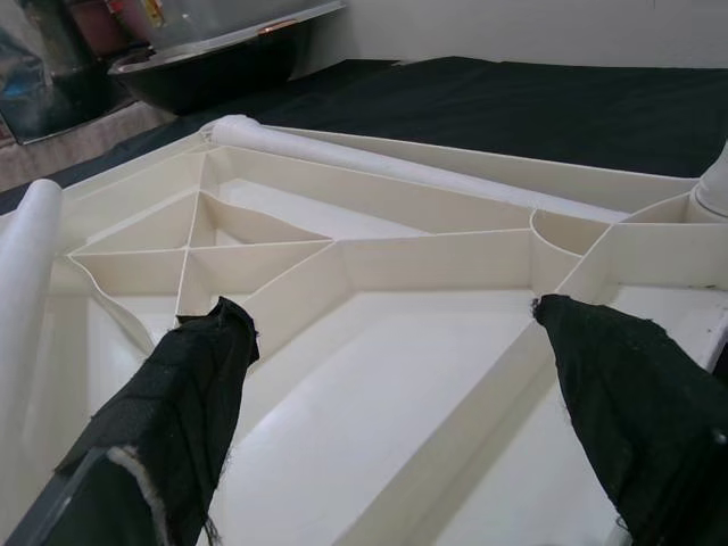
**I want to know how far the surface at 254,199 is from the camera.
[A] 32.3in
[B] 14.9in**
[B] 14.9in

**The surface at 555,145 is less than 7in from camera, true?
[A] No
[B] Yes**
[A] No

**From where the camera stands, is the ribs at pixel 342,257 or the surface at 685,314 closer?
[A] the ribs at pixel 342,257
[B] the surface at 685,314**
[B] the surface at 685,314

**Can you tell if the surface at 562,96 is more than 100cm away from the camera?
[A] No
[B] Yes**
[A] No

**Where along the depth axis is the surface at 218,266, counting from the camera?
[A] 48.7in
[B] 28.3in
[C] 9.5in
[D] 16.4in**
[C] 9.5in

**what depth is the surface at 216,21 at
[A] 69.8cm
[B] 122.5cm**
[A] 69.8cm

